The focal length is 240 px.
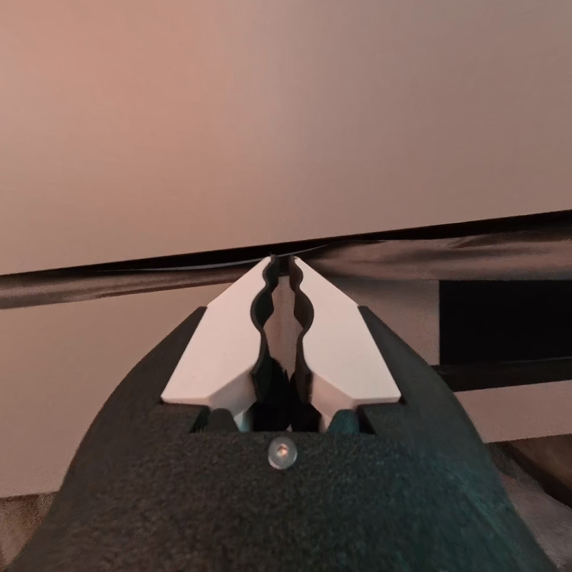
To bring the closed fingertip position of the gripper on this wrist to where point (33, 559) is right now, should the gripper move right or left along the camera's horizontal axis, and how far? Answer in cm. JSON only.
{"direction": "left", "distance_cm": 4.2}

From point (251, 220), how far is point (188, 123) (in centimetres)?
7.1

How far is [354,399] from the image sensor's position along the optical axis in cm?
6.4

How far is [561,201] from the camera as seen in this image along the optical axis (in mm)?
163

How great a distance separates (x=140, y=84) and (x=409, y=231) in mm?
198

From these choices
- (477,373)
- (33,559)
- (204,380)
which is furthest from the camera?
(477,373)

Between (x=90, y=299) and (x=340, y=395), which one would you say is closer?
(x=340, y=395)

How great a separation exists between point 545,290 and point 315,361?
8.15 inches

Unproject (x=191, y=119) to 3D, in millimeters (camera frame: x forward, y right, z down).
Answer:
(152, -60, -105)

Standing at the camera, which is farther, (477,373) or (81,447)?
(477,373)

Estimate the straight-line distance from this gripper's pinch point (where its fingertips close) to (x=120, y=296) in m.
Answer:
0.121

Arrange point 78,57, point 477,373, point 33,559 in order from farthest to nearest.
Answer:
point 477,373 → point 78,57 → point 33,559

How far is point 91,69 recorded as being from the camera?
0.481 feet

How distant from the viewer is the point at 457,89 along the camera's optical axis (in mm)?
151

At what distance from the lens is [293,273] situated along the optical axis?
126 mm

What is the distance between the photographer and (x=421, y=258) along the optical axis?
0.556 feet

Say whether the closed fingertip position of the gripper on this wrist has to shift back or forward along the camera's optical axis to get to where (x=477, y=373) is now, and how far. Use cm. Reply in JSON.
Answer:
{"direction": "forward", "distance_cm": 3.3}

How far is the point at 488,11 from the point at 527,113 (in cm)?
6.4

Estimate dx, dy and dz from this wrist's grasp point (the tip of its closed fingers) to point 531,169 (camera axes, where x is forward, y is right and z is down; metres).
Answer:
(0.007, 0.164, -0.063)

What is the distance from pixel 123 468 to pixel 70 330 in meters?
0.174

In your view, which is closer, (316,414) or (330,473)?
(330,473)

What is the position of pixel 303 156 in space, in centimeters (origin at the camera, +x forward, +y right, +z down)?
(15.7, 1.1, -8.5)

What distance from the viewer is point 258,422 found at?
19.1 cm

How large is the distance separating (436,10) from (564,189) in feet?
0.464

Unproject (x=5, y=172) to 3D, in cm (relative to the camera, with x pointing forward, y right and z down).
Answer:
(15.5, -18.2, -7.3)

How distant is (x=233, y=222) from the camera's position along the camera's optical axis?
0.163 metres

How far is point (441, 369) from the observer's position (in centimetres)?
18.4
